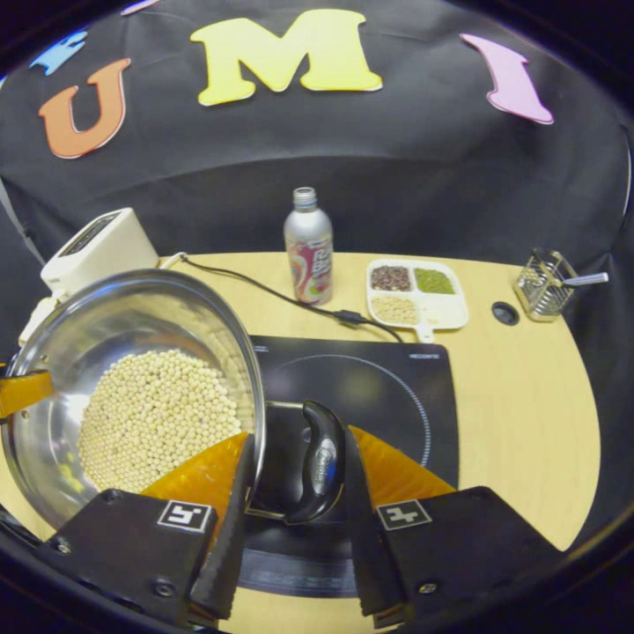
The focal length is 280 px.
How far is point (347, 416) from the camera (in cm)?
26.6
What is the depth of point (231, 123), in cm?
41.7
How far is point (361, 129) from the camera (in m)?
0.398
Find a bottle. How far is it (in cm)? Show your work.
Pixel: (307, 230)
Edges: (285, 246), (332, 246)
Apparent span = 332 - 285 = 47 px
True span ≈ 6.2 cm
Distance = focal length · true span / apparent span = 280 · 6.2 / 47 = 36.9 cm
